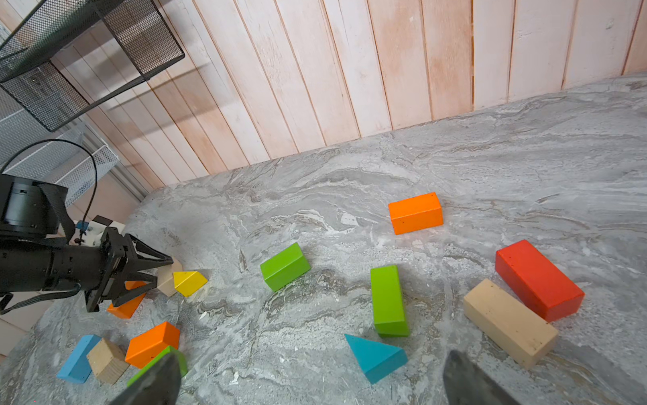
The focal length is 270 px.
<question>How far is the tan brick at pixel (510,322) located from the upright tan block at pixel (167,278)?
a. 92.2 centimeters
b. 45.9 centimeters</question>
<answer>b.</answer>
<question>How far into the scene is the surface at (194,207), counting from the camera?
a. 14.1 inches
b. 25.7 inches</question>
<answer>b.</answer>
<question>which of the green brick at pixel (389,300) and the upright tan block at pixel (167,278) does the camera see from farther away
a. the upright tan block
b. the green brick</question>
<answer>a.</answer>
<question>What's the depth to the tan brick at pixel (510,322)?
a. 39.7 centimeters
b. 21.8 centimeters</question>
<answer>b.</answer>
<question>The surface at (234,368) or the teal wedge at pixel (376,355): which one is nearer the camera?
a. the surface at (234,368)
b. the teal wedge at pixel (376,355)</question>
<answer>b.</answer>
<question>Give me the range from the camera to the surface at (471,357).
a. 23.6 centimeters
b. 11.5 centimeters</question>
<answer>a.</answer>
